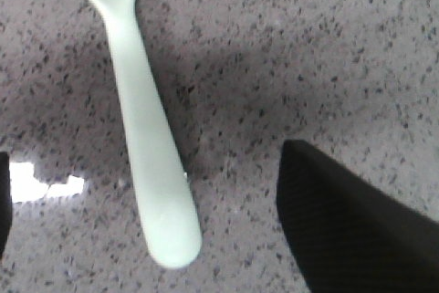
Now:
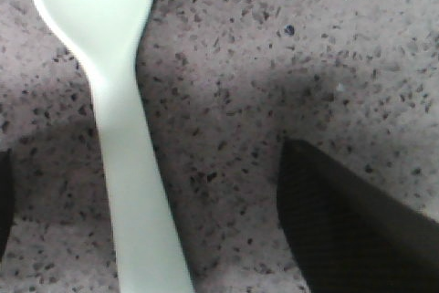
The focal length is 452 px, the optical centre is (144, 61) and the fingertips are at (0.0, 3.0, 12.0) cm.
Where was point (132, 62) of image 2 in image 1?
[133, 9]
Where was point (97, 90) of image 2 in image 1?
[109, 29]
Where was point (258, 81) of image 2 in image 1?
[220, 20]
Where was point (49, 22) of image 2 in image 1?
out of view
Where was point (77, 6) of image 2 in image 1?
out of view
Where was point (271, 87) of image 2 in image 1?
[229, 23]
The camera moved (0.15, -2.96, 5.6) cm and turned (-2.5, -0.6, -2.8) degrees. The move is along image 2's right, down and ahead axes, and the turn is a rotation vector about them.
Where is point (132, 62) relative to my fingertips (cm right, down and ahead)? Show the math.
In image 1: (133, 9)
Lens distortion: small
With the camera's turn undone = (133, 9) rotated by (2.5, 0.6, 2.8) degrees = (141, -11)
Disparity in y = -11 − 62 = -73 px
Pixels from centre = -11 − 61 = -72 px
Depth = (focal length × move down − pixels from centre × move ahead) / disparity = (452 × (-2.96) − (-72) × 5.6) / (-73) = (-1337.92 − (-403.2)) / (-73) = -934.72 / (-73) = 12.8 cm
Right of the camera = (x − centre x) × depth / focal length = (132 − 144) × 12.8 / 452 = -0.3 cm
Down from the camera = (y − centre y) × depth / focal length = (62 − 61) × 12.8 / 452 = 0.0 cm
Offset = (right, down, depth) − fingertips = (-0.3, 0.0, 12.8) − (0.0, 3.0, 12.0) = (-0.3, -3.0, 0.8) cm
If I closed now, would that point be between the fingertips? no
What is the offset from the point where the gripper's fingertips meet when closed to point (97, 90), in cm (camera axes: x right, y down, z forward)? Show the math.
In image 1: (109, 29)
Lens distortion: small
With the camera's turn undone = (109, 29) rotated by (2.5, 0.6, 2.8) degrees = (116, 8)
Disparity in y = 8 − 90 = -82 px
Pixels from centre = 8 − 61 = -53 px
Depth = (focal length × move down − pixels from centre × move ahead) / disparity = (452 × (-2.96) − (-53) × 5.6) / (-82) = (-1337.92 − (-296.8)) / (-82) = -1041.12 / (-82) = 12.7 cm
Right of the camera = (x − centre x) × depth / focal length = (97 − 144) × 12.7 / 452 = -1.3 cm
Down from the camera = (y − centre y) × depth / focal length = (90 − 61) × 12.7 / 452 = 0.8 cm
Offset = (right, down, depth) − fingertips = (-1.3, 0.8, 12.7) − (0.0, 3.0, 12.0) = (-1.3, -2.2, 0.7) cm
If I closed now, would that point be between the fingertips? maybe
